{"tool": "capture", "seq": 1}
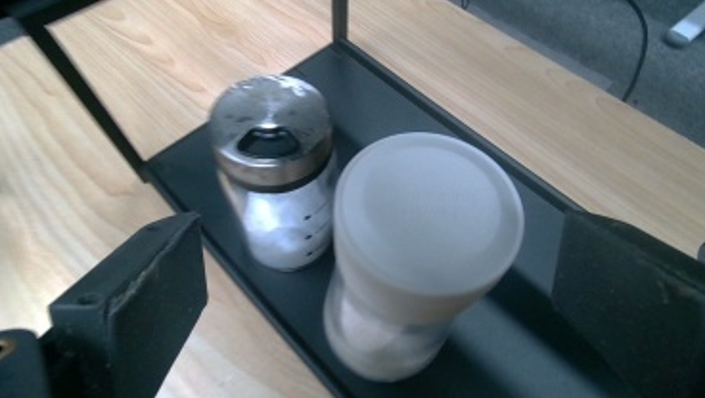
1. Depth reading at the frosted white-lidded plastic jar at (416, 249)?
11.6 centimetres
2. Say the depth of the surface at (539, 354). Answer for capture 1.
23.6 centimetres
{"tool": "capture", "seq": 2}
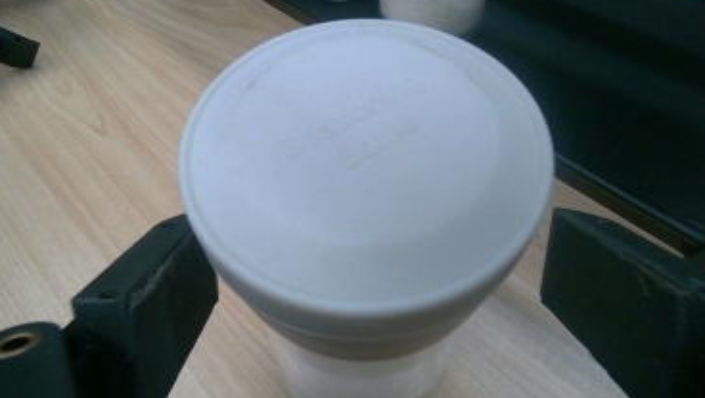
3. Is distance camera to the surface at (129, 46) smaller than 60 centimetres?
yes
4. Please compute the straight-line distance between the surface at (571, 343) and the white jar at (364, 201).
12.5 centimetres
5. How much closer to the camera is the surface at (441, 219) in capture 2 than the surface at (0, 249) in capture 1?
18.6 centimetres
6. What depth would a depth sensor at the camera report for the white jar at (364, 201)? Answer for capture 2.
8.4 centimetres
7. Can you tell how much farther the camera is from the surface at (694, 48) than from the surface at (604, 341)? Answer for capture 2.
18.1 centimetres
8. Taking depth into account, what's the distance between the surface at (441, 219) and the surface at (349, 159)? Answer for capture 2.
2.3 centimetres
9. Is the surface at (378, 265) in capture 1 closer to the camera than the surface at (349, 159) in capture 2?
no
